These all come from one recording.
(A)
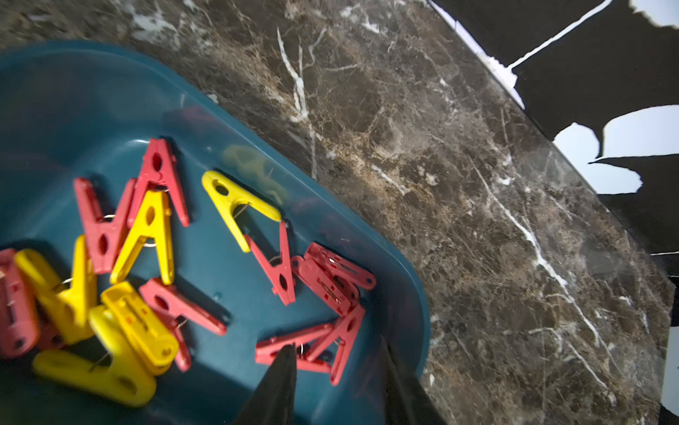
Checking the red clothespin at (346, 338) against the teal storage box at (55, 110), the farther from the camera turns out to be the red clothespin.
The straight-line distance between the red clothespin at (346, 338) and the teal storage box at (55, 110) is 8.3 inches.
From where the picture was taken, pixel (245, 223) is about 7.0 inches away.
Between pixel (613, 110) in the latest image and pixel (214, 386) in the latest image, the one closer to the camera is pixel (214, 386) in the latest image.
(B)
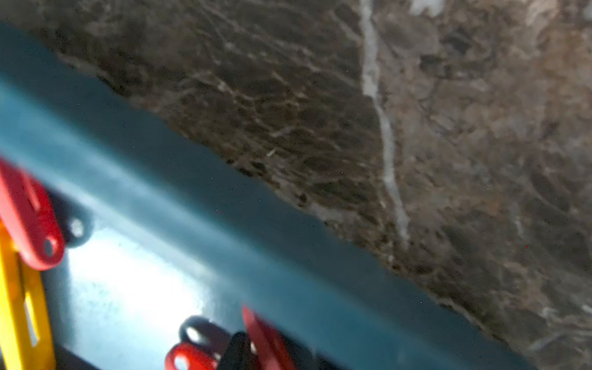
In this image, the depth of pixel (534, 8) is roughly 3.5 inches.
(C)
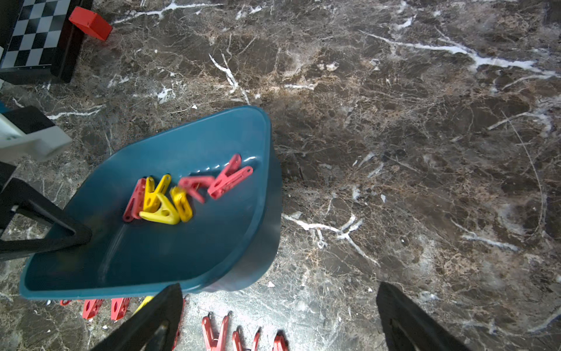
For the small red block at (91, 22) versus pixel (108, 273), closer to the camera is pixel (108, 273).
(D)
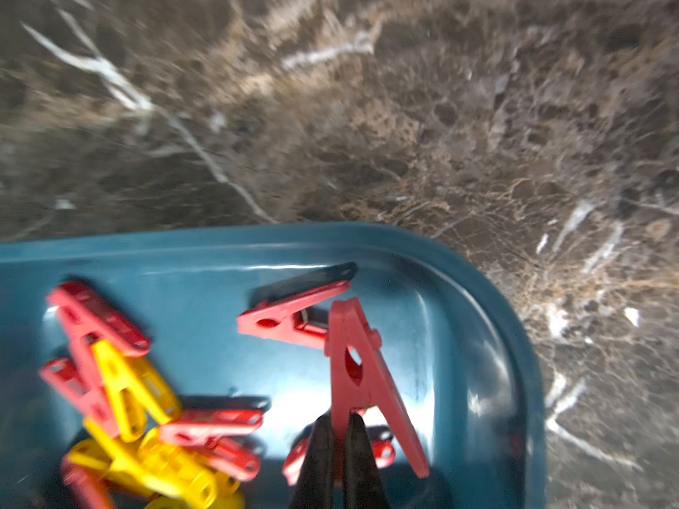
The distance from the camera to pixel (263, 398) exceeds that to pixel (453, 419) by 0.8 inches.
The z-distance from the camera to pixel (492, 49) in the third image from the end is 3.6 inches.
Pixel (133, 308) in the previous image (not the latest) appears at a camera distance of 10.5 inches.
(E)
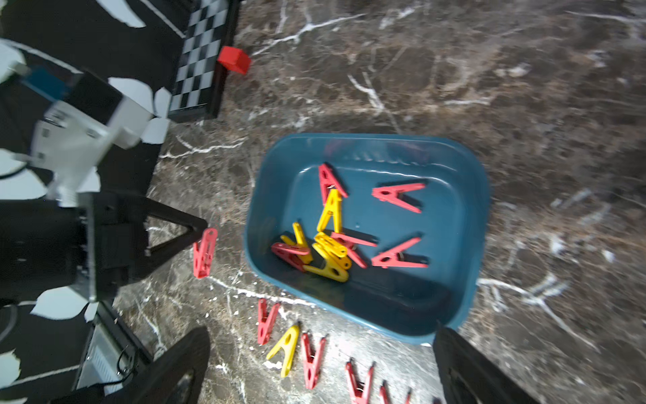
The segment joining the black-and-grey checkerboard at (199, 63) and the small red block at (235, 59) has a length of 4.4 inches.
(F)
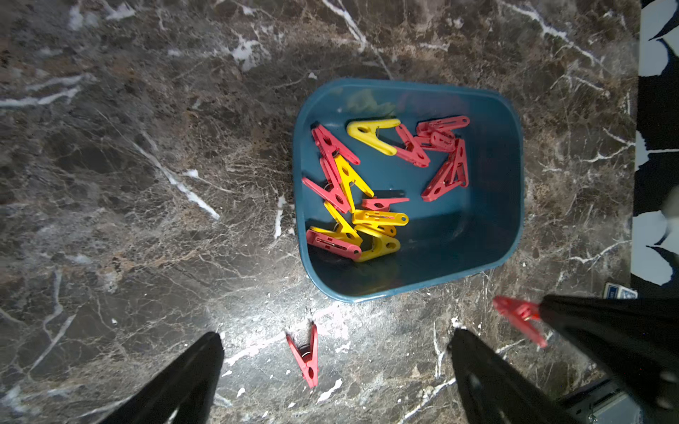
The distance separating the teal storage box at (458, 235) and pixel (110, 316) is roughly 14.0 inches.
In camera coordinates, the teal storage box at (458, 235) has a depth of 11.8 inches.
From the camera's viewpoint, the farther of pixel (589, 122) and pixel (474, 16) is pixel (589, 122).
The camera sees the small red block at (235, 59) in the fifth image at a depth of 16.5 inches.
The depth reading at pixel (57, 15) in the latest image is 6.8 inches.
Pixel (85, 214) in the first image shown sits 5.5 inches from the camera.
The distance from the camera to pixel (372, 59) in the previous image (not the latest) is 12.4 inches.
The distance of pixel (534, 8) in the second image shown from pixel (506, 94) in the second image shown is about 0.8 inches.
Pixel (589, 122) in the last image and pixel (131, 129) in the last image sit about 25.2 inches from each other.
